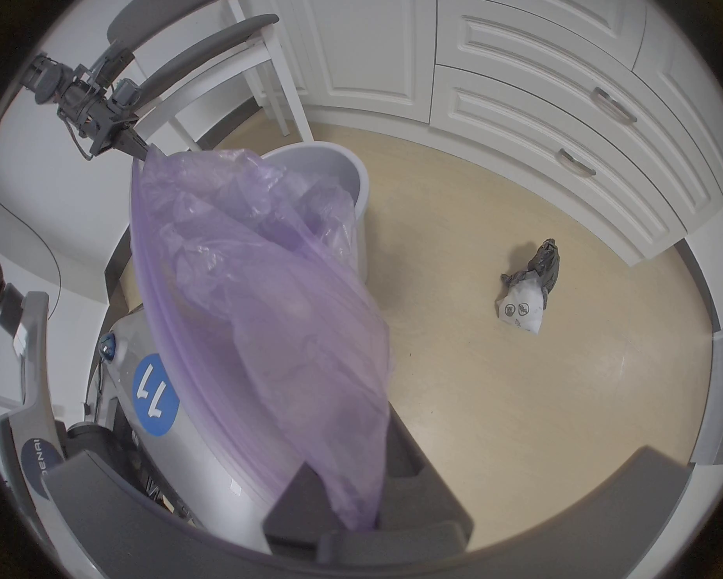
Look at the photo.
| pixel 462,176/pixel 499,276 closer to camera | Pixel 499,276 |
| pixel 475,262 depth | 0.41 metres |
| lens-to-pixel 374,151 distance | 0.57 metres |
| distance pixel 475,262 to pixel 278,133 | 0.90 metres |
